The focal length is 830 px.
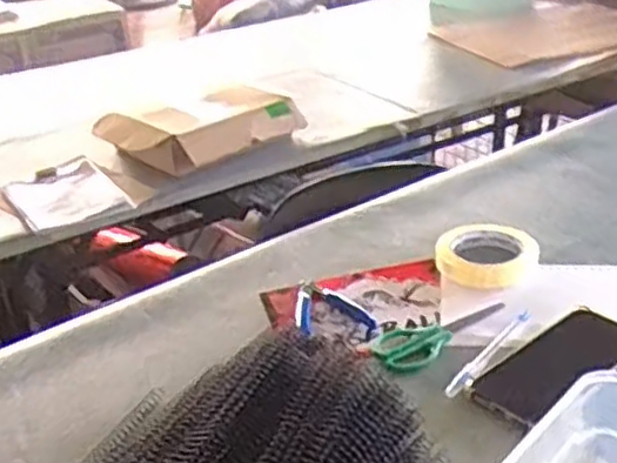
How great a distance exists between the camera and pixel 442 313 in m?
0.83

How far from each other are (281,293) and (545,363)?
0.29 meters

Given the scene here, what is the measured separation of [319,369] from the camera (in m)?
0.63

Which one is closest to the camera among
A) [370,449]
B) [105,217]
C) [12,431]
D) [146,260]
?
[370,449]

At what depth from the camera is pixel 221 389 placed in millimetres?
624

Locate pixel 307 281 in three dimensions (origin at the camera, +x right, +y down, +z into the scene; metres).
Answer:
(-0.001, 0.054, 0.902)

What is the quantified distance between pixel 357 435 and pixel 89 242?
40.89 inches

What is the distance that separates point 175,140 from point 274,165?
0.736ft

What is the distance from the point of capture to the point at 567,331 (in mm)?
758

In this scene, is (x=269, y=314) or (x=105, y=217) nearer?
(x=269, y=314)

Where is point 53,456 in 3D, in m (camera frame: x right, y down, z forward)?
(-0.214, 0.189, 0.702)

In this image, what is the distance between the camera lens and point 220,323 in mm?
841

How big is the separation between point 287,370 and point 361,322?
20.2 cm

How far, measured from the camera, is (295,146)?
5.427 ft

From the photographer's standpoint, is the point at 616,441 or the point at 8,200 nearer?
the point at 616,441

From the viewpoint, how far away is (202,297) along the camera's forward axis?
2.950 ft

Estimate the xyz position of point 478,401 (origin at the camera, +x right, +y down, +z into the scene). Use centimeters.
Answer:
(14.4, 14.4, 69.7)

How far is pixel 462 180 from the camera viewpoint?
1.12m

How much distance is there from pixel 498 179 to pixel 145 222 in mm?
800

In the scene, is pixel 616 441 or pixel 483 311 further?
pixel 483 311

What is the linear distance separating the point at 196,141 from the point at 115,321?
716 mm

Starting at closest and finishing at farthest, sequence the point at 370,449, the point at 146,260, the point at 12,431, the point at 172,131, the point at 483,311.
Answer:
the point at 370,449
the point at 12,431
the point at 483,311
the point at 172,131
the point at 146,260

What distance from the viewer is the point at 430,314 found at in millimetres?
832
